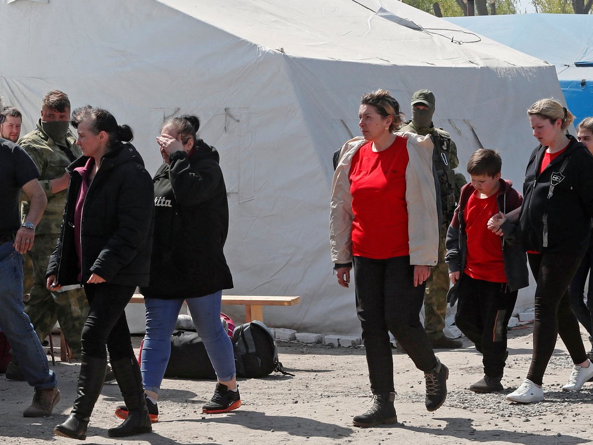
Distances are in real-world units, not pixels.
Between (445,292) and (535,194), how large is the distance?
18.9ft

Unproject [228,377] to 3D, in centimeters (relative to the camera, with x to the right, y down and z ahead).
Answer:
(-39, 90, 1327)

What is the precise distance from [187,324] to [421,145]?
5.10 metres

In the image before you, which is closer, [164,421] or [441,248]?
[164,421]

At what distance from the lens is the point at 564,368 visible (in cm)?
1623

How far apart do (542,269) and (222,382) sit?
6.44 feet

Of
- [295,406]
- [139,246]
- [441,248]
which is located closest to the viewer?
[139,246]

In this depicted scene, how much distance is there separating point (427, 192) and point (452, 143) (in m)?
7.18

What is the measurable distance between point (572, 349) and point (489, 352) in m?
0.51

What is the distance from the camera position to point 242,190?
20.5 m

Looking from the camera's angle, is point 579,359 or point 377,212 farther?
point 579,359

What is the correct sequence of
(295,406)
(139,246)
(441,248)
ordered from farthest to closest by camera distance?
(441,248) > (295,406) > (139,246)

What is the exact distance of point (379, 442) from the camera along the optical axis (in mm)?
11488

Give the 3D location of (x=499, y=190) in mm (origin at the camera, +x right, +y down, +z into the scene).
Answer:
(1271, -197, 14370)

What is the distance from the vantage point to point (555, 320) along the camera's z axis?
1303 cm

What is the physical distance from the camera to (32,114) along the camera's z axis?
21820 millimetres

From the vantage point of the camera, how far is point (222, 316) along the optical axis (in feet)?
55.2

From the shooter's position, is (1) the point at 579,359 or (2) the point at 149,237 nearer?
(2) the point at 149,237

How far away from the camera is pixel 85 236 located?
11490 millimetres

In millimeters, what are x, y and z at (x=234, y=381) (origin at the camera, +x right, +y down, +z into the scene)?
(-361, 926, 13360)

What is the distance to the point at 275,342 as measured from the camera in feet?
57.5

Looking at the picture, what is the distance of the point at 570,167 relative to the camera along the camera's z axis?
42.6 feet

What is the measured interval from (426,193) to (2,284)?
97.4 inches
